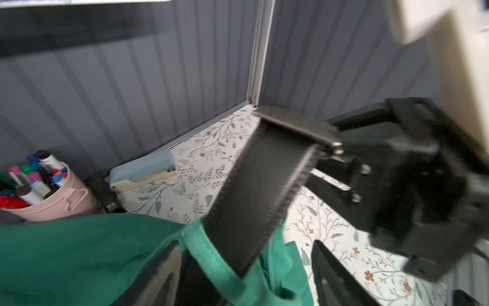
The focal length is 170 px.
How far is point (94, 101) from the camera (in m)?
0.36
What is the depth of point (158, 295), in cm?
7.6
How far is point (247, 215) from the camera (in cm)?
8.6
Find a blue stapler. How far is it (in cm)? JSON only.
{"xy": [151, 168], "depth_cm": 41.7}
